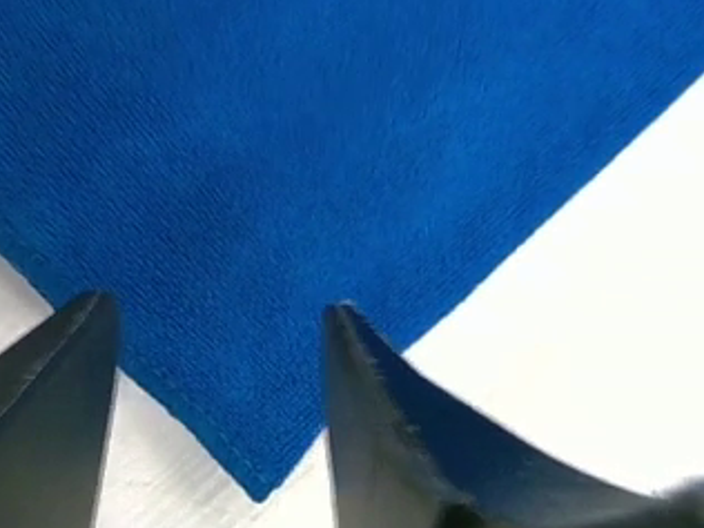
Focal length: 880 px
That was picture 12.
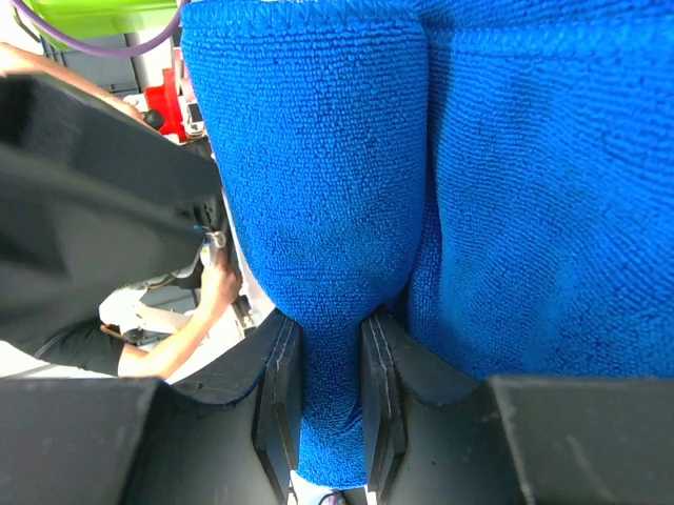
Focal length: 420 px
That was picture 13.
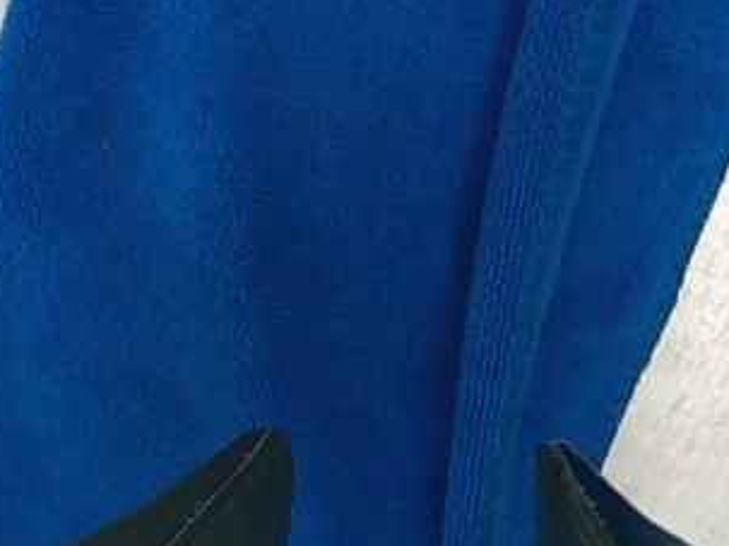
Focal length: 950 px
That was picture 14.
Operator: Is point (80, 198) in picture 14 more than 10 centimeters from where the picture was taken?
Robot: Yes.
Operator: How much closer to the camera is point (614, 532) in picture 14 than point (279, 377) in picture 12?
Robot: 10 centimeters.
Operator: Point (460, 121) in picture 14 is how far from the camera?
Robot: 19 centimeters.
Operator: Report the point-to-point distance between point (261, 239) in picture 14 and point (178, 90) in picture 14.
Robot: 3 centimeters.
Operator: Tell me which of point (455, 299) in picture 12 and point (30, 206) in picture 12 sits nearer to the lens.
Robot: Point (30, 206) in picture 12.
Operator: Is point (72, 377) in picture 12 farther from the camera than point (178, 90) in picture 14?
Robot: No.
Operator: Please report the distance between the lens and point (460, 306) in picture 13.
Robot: 11 centimeters.
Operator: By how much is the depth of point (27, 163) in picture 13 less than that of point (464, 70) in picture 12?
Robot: 10 centimeters.
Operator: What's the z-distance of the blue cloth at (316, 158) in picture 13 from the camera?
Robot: 9 centimeters.
